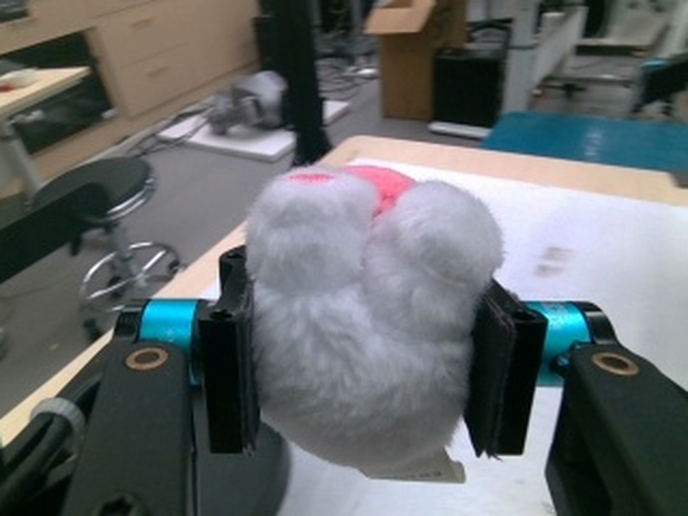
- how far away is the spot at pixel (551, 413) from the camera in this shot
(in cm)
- Around 33.2 centimetres.
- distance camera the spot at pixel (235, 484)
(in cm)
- Looks like 30.6 centimetres.
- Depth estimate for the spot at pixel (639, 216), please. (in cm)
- About 50.8 centimetres.
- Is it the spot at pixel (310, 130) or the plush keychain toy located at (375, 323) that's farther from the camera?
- The spot at pixel (310, 130), by depth.
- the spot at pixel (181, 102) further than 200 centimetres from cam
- yes
